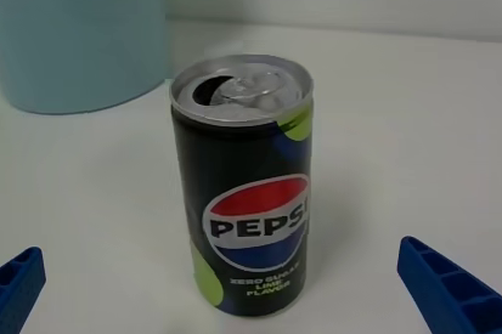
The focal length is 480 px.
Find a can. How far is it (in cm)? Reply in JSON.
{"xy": [242, 143], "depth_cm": 15.8}
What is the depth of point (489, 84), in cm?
36.6
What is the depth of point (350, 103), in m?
0.355
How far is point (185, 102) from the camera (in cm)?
16.9
